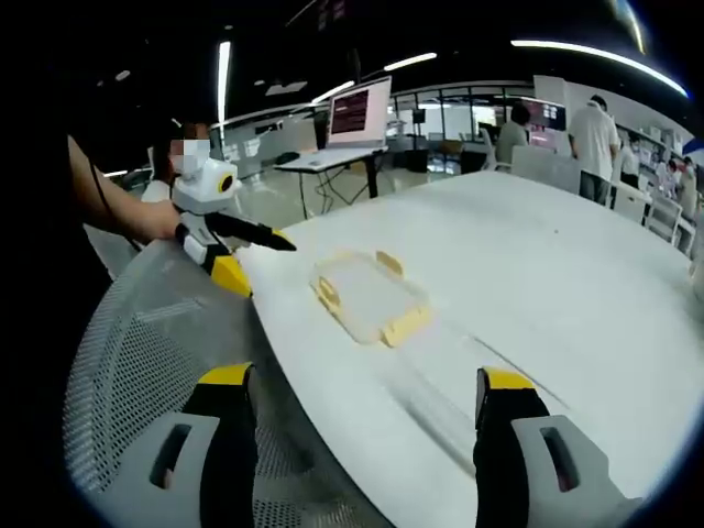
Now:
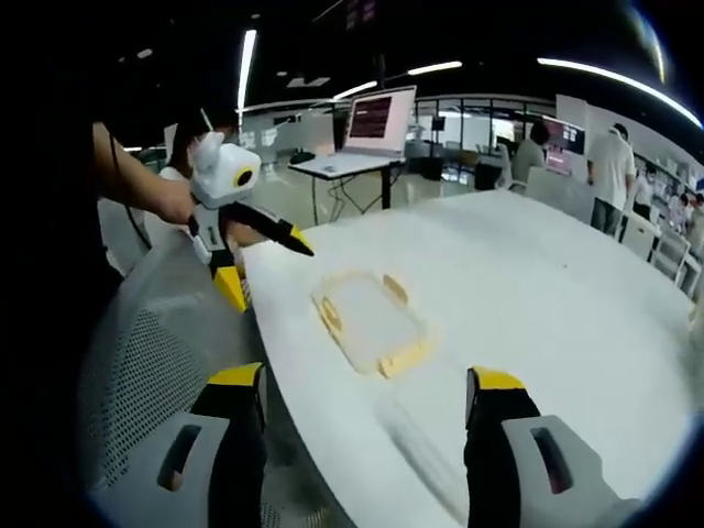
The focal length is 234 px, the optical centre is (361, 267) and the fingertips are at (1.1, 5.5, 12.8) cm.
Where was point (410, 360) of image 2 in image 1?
[411, 326]
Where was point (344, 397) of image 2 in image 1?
[349, 369]
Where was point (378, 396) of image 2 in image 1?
[383, 364]
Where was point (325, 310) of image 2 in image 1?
[321, 289]
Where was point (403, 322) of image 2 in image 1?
[400, 294]
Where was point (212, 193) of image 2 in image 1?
[199, 197]
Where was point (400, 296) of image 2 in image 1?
[395, 269]
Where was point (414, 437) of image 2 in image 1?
[428, 404]
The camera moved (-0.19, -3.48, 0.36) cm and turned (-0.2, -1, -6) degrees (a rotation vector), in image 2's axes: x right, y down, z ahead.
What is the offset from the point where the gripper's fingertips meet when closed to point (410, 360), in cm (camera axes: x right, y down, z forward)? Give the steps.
In image 1: (411, 326)
Lens distortion: too large to triangulate
Depth ≈ 24.8 cm
Right of the camera ≈ 5.6 cm
Down from the camera ≈ 10.7 cm
Offset = (right, down, depth) - fingertips = (5.6, 10.7, 24.8) - (1.1, 5.5, 12.8) = (4.5, 5.2, 12.0) cm
Between the fingers? no
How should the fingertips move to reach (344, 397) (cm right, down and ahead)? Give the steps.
In image 1: (349, 369)
Lens distortion: too large to triangulate
Depth ≈ 21.6 cm
Right of the camera ≈ -1.7 cm
Down from the camera ≈ 13.6 cm
Offset = (right, down, depth) - fingertips = (-1.7, 13.6, 21.6) - (1.1, 5.5, 12.8) = (-2.8, 8.1, 8.8) cm
Between the fingers? no
